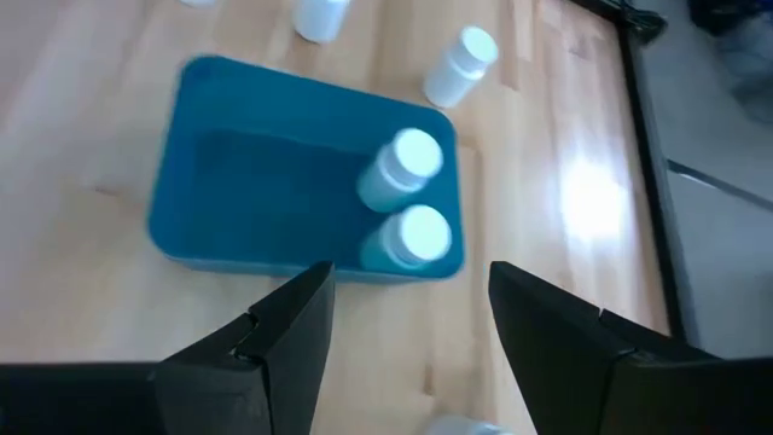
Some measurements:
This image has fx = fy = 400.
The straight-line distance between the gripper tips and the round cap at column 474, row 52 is 276 millimetres.
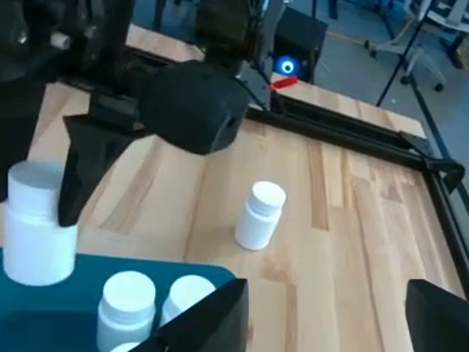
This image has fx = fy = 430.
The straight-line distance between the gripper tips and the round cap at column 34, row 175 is 209 millimetres.
